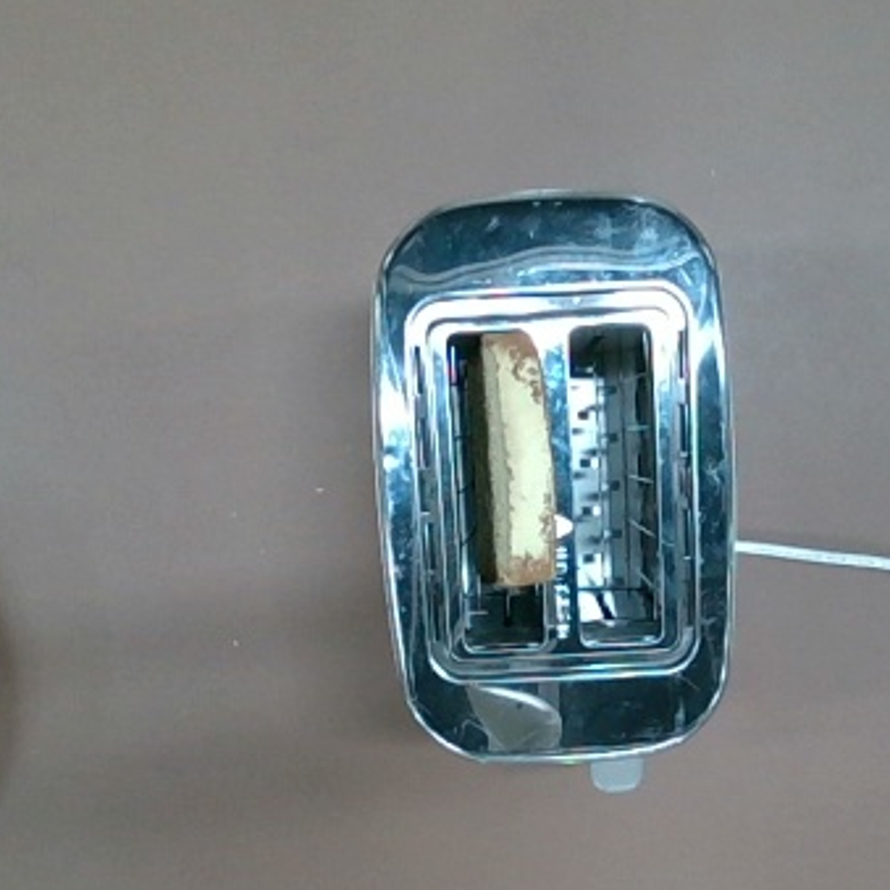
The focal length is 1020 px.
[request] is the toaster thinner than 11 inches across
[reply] yes
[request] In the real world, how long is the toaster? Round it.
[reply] 10 inches
